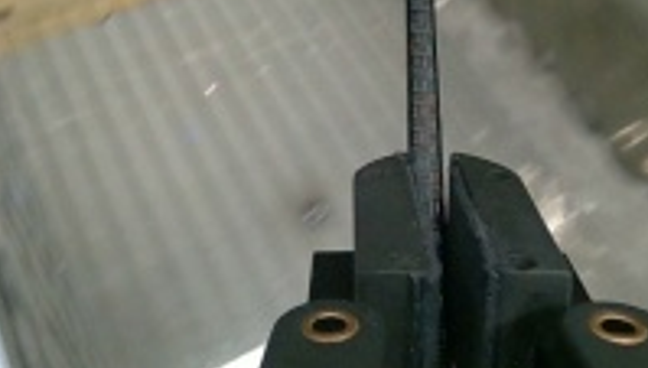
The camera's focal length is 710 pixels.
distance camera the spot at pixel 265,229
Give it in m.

The camera sees the spot at pixel 265,229 at a depth of 0.223 meters.

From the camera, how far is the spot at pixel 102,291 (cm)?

The depth of the spot at pixel 102,291 is 21.2 centimeters.

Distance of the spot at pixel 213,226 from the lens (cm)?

Looking through the camera, the spot at pixel 213,226 is about 22.3 centimeters away.

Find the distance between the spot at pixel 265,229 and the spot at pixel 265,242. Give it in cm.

distance from the spot at pixel 265,229 to the spot at pixel 265,242 is roughly 0.4 centimeters

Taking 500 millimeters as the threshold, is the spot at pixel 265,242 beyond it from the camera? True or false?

False.

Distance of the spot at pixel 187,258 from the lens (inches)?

Seen from the camera, the spot at pixel 187,258 lies at a depth of 8.6 inches.

